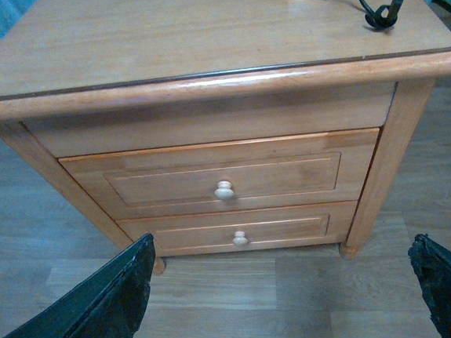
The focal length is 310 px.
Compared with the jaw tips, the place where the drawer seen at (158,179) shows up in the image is higher.
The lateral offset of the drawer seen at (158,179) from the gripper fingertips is 12.9 cm to the left.
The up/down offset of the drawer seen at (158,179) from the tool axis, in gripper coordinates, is 14.1 cm down.
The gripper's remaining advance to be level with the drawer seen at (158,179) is 26.6 cm.
